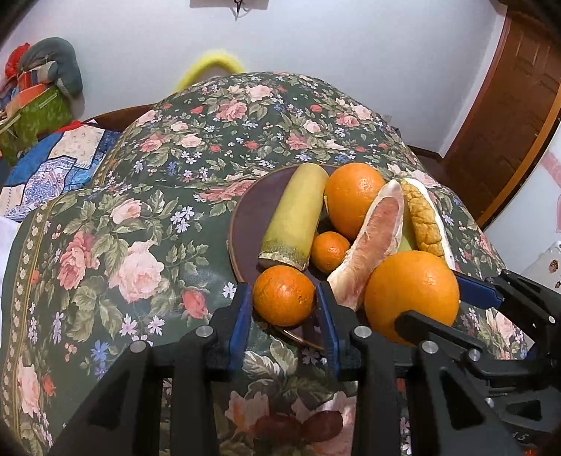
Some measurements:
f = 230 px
Of the spot at (282, 101) and the spot at (102, 207), the camera is closer to the spot at (102, 207).
The estimated depth of the spot at (107, 208) from the camera is 17 centimeters.
The distance between the lens and the spot at (122, 155) is 32 centimeters.
From the lens, the spot at (171, 192) is about 20 centimeters away.
Depth comparison of the spot at (227, 358) and the spot at (310, 211): the farther is the spot at (310, 211).
